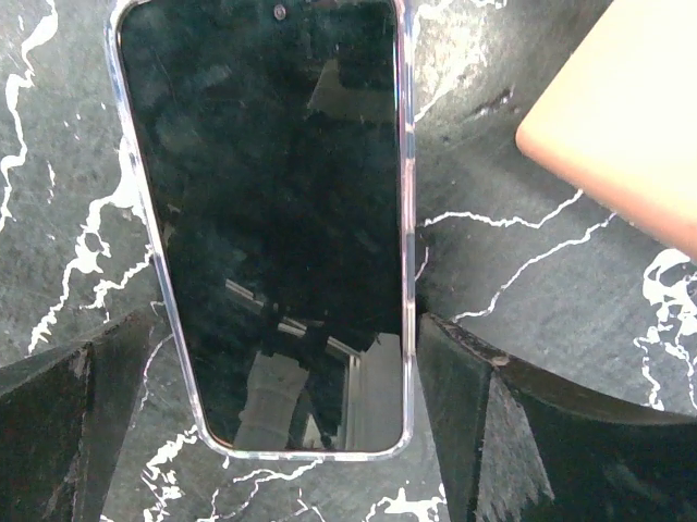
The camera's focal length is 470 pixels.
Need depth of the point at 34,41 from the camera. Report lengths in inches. The camera is 4.8 inches from the point at 34,41.
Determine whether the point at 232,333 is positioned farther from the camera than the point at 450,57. yep
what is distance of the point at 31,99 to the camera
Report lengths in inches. Its depth is about 5.0 inches.
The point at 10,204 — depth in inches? I'd say 5.5 inches.
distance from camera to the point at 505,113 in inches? 5.1 inches, roughly.
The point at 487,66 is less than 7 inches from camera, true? yep
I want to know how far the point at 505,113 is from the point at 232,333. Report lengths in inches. Roughly 4.1 inches.
